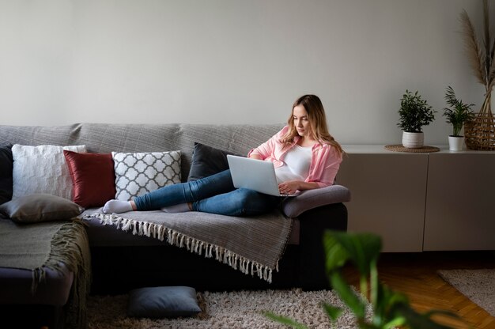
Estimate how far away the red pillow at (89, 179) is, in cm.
343.4
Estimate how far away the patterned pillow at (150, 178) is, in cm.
352.0
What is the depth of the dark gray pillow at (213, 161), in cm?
357.8
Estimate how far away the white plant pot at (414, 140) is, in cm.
392.2
